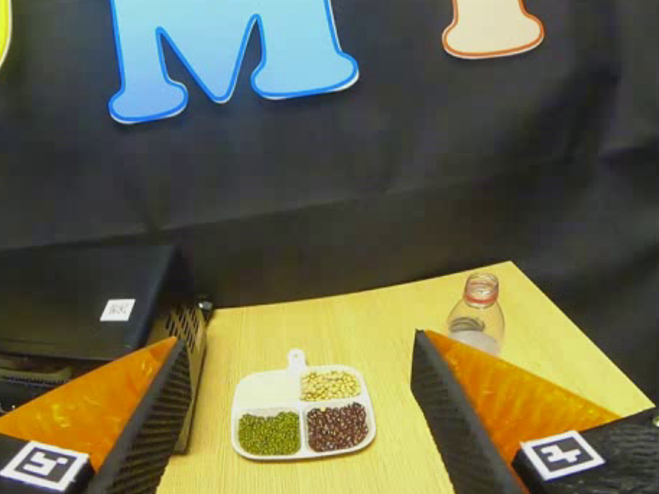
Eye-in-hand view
Query: How far away does the surface at <599, 397> sit from the point where this was shot? No need to be exact.
Result: 46 centimetres
Query: So how far away from us is the surface at <114, 273> in this picture? No need to be exact.
Result: 50 centimetres
Query: How far does the camera sit from the surface at <171, 46>? No need to be exact.
Result: 50 centimetres
Query: Where along the depth axis is the surface at <427, 288>, counting from the camera? No need to be exact.
Result: 73 centimetres
Query: Distance from camera to the surface at <216, 116>: does it exceed 76 centimetres? Return a boolean.
Result: false
